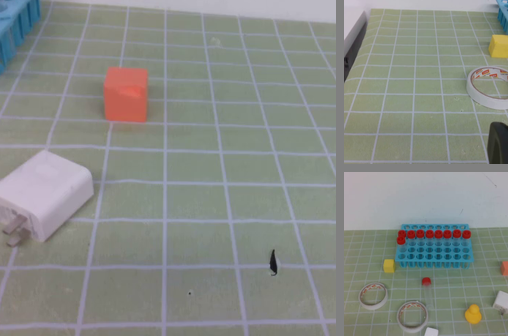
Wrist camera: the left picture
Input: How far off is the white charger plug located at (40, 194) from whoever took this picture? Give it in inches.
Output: 11 inches
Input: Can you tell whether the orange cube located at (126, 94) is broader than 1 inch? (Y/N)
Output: Y
